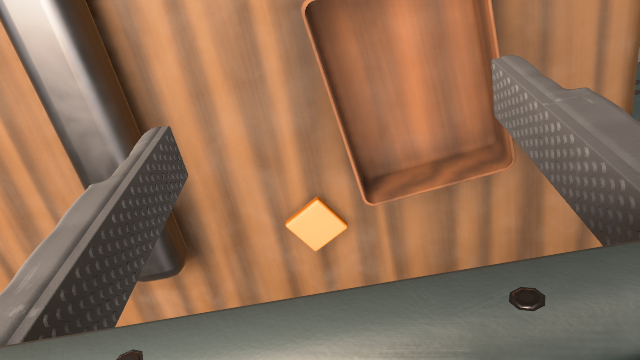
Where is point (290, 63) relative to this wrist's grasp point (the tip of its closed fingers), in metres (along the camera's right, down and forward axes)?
(-0.029, -0.074, 0.222)

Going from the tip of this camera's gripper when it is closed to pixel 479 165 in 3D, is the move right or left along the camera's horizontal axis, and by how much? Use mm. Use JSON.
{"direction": "right", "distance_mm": 132}

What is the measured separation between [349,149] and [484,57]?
13.3 cm

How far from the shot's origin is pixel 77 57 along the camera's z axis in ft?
1.255

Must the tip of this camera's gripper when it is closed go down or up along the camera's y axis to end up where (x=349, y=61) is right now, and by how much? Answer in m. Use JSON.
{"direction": "up", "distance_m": 0.075}

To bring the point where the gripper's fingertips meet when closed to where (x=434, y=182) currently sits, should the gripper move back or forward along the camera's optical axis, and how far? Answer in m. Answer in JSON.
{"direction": "forward", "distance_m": 0.229}

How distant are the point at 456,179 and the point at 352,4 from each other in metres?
0.167

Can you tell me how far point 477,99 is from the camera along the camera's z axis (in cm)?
44.1

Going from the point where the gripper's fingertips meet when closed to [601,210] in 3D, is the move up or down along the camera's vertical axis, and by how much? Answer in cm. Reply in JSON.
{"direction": "down", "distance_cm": 3.1}

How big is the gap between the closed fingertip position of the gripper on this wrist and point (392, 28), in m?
0.233

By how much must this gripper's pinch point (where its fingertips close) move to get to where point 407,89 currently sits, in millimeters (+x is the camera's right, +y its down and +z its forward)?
(70, -53, 230)

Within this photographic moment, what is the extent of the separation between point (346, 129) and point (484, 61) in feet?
0.413

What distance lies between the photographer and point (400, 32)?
0.413m

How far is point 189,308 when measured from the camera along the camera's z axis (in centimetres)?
56.3

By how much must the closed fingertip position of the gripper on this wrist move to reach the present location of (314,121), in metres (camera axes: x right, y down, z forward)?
(-0.010, -0.028, 0.247)

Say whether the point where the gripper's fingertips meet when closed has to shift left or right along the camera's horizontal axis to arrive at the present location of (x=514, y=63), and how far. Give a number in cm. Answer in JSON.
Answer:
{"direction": "right", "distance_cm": 6.5}

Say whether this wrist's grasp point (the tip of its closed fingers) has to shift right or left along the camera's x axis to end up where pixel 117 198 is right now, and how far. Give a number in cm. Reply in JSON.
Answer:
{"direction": "left", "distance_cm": 6.6}

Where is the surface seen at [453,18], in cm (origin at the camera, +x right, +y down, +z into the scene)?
(10.7, -12.9, 40.8)

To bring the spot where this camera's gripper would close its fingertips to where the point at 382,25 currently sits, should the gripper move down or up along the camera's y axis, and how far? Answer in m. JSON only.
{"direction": "up", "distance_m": 0.100}

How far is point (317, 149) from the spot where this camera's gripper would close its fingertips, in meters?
0.261
